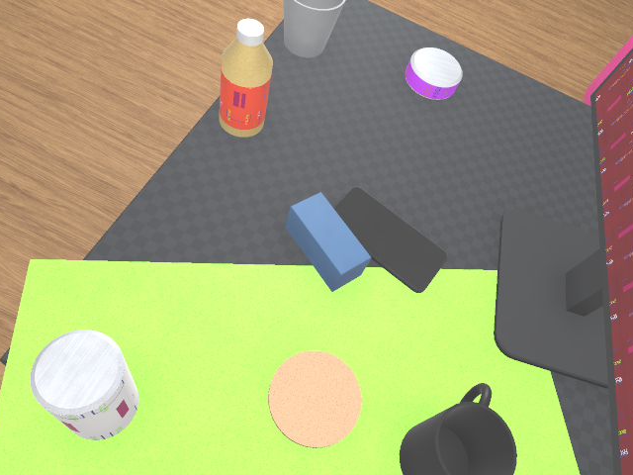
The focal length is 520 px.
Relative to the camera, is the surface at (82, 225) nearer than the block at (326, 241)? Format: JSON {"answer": false}
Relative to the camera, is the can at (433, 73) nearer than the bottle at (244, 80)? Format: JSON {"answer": false}
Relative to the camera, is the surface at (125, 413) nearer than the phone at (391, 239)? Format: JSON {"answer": true}
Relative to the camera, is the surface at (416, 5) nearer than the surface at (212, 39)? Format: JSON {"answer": false}
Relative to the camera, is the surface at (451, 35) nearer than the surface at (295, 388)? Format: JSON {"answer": false}
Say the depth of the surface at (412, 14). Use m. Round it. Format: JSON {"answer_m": 2.16}
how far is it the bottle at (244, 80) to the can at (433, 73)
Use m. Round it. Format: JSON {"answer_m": 0.32}
